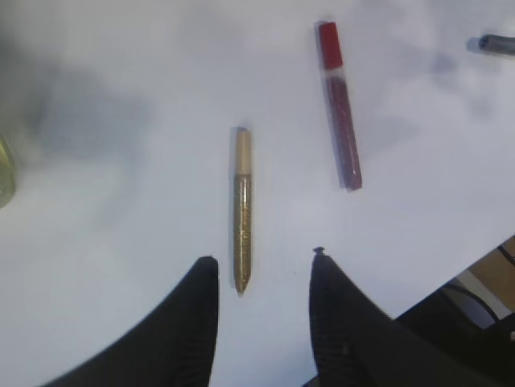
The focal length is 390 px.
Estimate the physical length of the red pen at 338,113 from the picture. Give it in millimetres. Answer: 127
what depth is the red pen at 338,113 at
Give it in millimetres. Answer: 304
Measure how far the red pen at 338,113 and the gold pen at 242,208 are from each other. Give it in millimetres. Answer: 103
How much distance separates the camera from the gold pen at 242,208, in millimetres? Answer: 301
